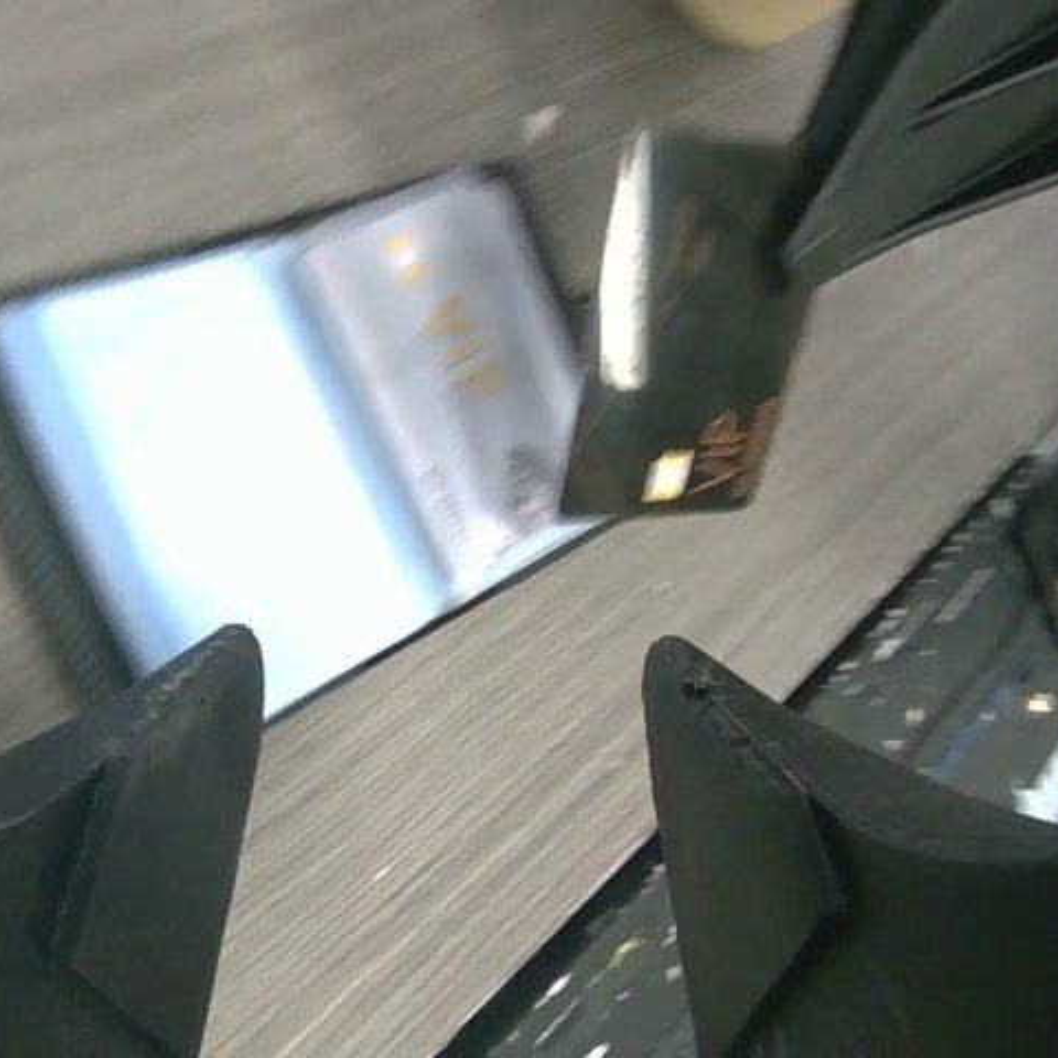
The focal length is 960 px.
The dark card is how far from the camera in centimetres? Digits only. -> 19.6
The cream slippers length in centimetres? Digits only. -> Not visible.
